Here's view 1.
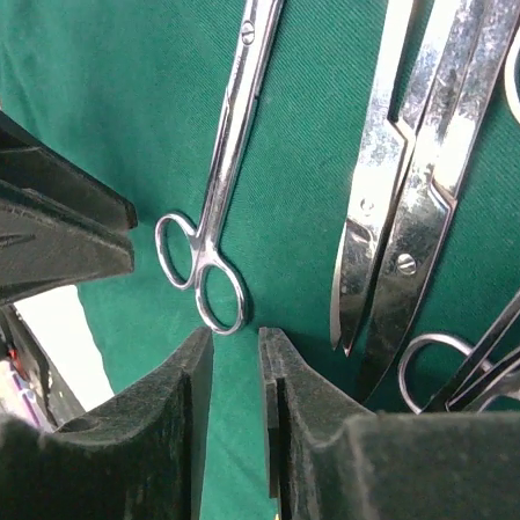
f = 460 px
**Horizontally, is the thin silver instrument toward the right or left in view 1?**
Right.

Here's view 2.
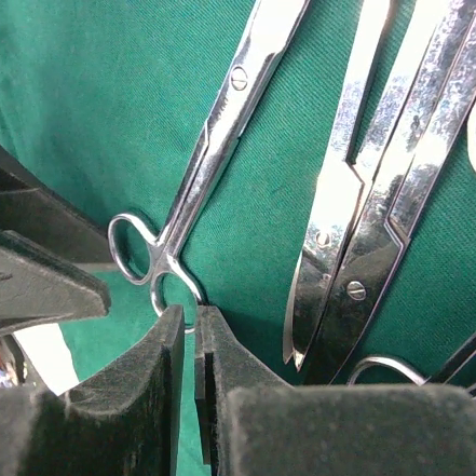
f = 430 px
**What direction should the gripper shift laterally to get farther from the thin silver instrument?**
Left.

